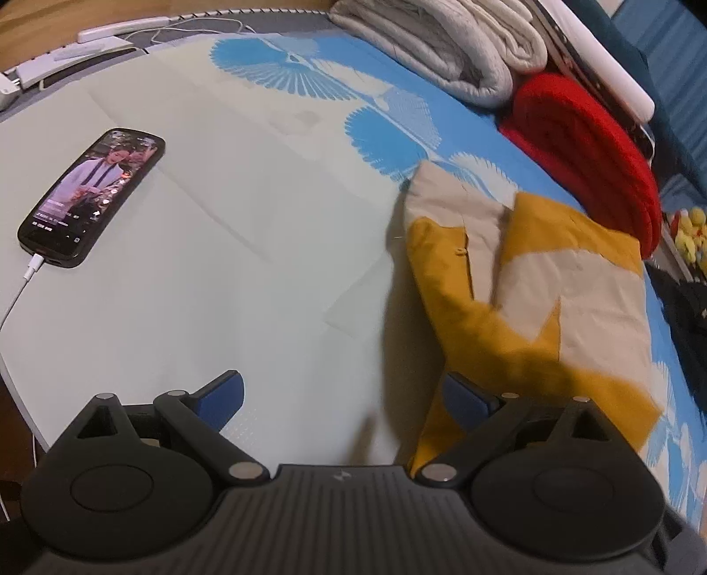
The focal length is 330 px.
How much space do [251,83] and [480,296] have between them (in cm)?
40.5

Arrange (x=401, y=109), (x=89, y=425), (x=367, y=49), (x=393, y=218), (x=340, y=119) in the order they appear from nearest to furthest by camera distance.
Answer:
(x=89, y=425) → (x=393, y=218) → (x=340, y=119) → (x=401, y=109) → (x=367, y=49)

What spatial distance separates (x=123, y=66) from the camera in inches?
12.26

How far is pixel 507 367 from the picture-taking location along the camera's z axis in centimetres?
19.3

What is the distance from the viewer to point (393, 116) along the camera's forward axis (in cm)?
47.6

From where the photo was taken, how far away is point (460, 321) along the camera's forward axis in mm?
223

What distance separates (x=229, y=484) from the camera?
0.056 metres

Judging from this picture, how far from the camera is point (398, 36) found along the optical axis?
2.163 ft

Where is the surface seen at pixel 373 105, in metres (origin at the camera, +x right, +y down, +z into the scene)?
(0.046, -0.306, 0.471)

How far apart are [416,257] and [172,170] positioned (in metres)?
0.237

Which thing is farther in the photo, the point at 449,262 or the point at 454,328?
the point at 449,262

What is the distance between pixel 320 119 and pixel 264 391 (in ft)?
1.137

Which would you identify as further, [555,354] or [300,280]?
[300,280]

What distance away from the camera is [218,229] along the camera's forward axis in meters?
0.250

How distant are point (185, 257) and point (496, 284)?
0.821 feet

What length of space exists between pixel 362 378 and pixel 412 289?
0.340 feet

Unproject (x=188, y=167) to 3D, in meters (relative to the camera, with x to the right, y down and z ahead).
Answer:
(-0.147, -0.120, 0.270)

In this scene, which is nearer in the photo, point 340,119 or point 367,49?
point 340,119

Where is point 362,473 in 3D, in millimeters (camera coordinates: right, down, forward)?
(3, 36, 60)

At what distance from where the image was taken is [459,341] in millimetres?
219

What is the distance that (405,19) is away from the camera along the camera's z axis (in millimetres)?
624

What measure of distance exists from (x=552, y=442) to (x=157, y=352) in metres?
0.212

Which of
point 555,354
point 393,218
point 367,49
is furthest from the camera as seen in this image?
point 367,49
